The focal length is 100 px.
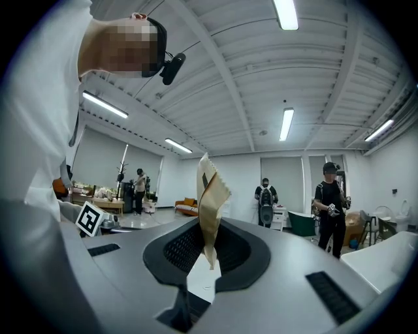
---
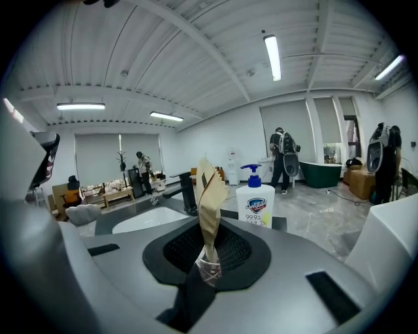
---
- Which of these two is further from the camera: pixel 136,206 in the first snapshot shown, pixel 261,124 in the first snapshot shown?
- pixel 136,206 in the first snapshot shown
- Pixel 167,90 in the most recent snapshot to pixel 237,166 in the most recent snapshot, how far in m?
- 3.26m
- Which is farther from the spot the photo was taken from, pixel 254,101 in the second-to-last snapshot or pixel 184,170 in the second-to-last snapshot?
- pixel 184,170 in the second-to-last snapshot
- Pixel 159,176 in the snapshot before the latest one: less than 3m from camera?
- no
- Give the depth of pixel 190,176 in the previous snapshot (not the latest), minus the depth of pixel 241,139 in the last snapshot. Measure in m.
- 1.52m
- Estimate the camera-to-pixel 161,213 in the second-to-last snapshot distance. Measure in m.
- 3.61m
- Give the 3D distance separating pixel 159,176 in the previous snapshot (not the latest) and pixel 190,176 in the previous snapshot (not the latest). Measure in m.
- 1.52m
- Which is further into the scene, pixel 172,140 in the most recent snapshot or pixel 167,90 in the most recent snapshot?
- pixel 172,140 in the most recent snapshot
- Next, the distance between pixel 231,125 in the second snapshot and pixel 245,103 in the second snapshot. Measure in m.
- 0.92m
